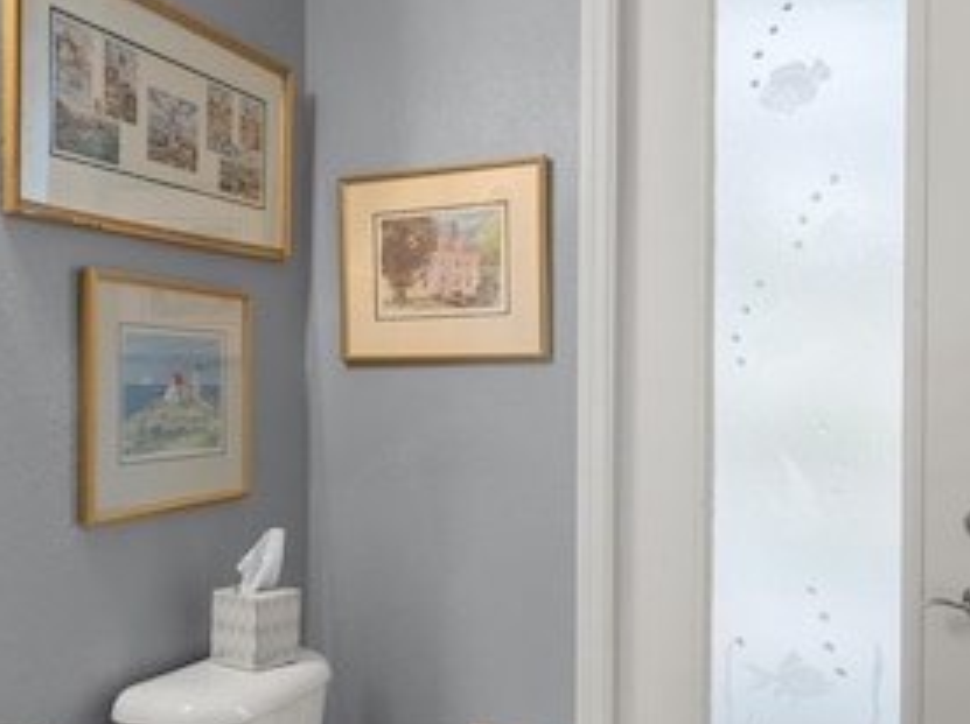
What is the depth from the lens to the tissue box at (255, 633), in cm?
193.6
